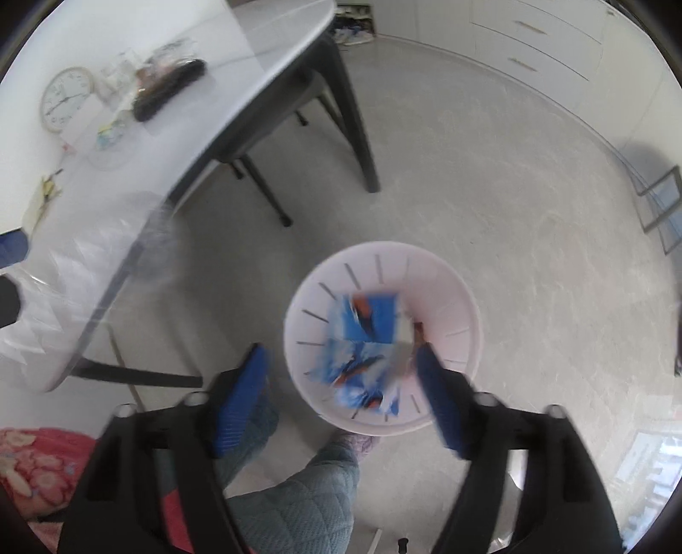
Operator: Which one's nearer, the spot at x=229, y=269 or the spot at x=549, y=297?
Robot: the spot at x=549, y=297
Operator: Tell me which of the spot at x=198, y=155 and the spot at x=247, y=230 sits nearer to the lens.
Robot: the spot at x=198, y=155
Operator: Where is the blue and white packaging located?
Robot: The blue and white packaging is inside the pale bin on the floor.
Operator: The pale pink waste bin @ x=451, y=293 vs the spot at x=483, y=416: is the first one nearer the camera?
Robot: no
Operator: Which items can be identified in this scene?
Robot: The scene shows a table, a clock, a dark brush-like object, a chair, a bin with blue and white packaging, white drawers, a person's legs and parts of a gripper.
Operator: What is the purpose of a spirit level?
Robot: A spirit level is used to check whether a surface is perfectly horizontal or vertical.
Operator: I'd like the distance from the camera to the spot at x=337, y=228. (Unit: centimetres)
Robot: ~95.7 cm
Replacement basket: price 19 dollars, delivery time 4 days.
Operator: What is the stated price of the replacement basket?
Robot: The stated price of the replacement basket is 19 dollars.
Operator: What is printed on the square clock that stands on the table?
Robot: The clock on the table is round rather than square, and its printed details are too blurred to read.
